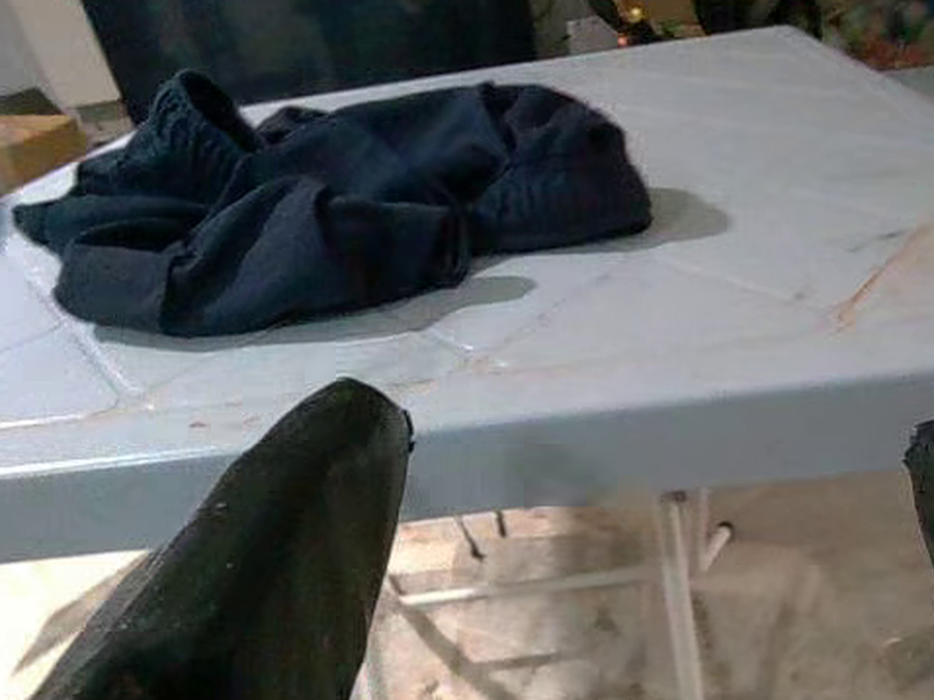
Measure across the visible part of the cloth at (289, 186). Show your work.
Physical span ≈ 30.6 cm
Endpoints: (33, 240), (607, 120)
Span in the image = √((607 - 33)² + (240 - 120)²) = 586 px
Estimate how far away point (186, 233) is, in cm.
39.0
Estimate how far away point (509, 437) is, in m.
0.278
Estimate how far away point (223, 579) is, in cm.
6.2
